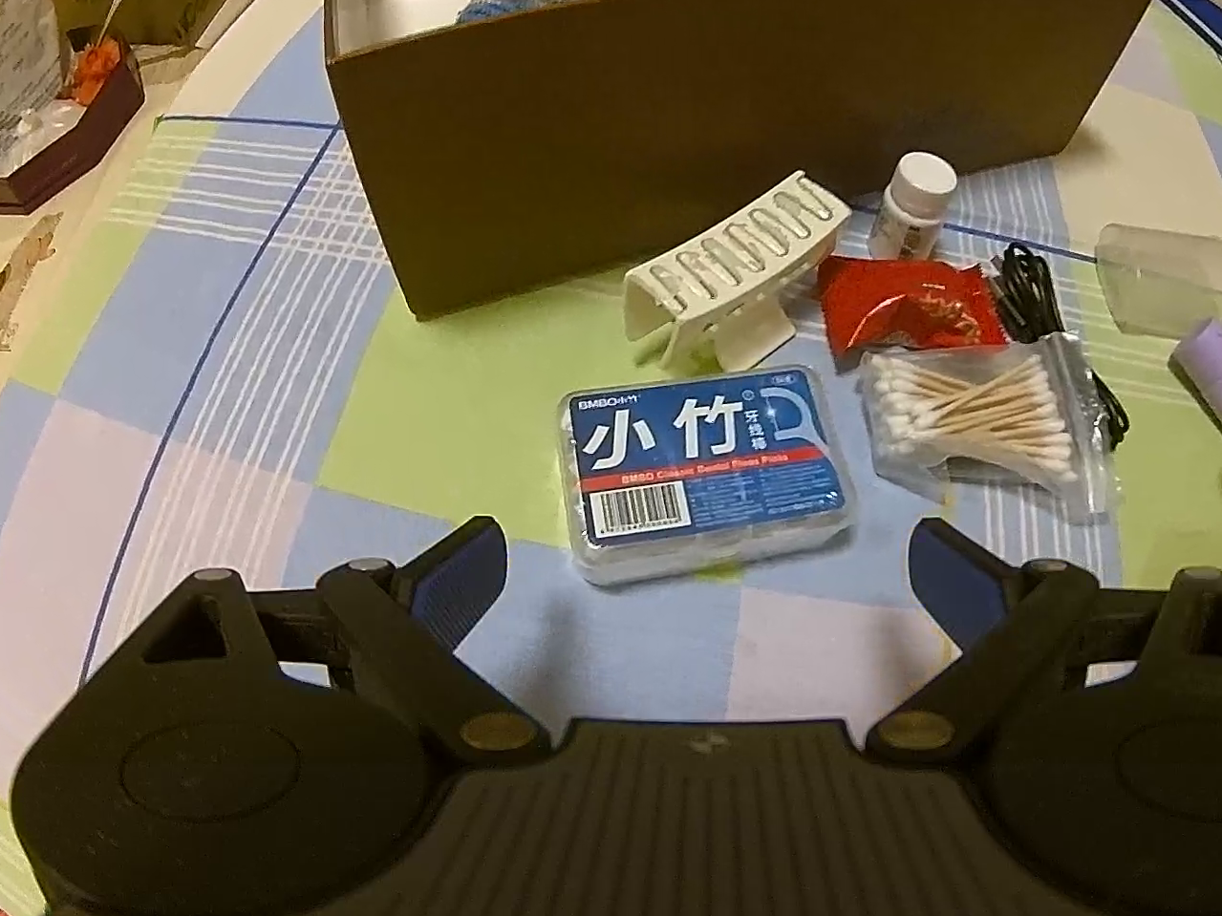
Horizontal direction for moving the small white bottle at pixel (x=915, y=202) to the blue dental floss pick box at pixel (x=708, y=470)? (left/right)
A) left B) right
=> A
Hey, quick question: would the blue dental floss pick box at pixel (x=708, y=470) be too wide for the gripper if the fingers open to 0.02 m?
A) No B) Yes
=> B
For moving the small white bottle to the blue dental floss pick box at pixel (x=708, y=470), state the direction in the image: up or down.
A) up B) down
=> B
